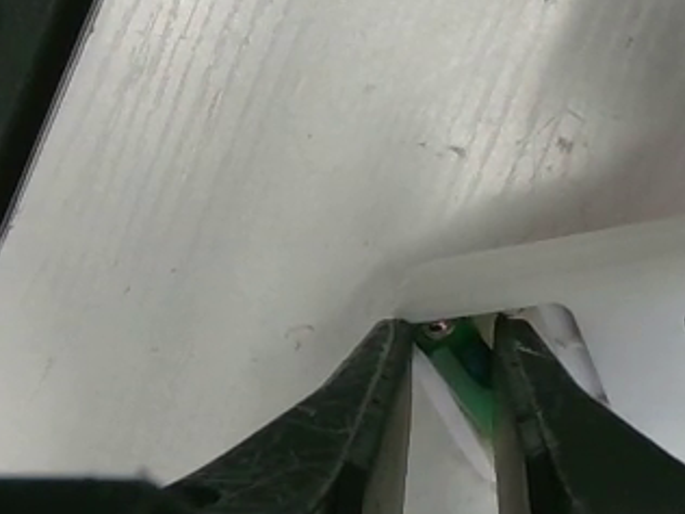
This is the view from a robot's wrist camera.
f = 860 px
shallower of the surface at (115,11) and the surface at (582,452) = the surface at (582,452)
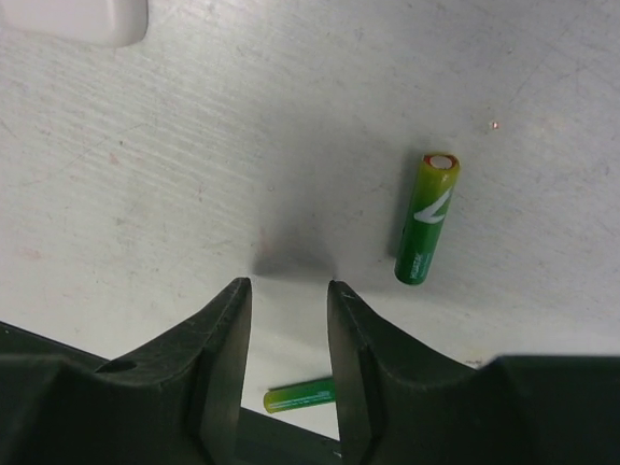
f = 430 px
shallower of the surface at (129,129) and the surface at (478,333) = the surface at (129,129)
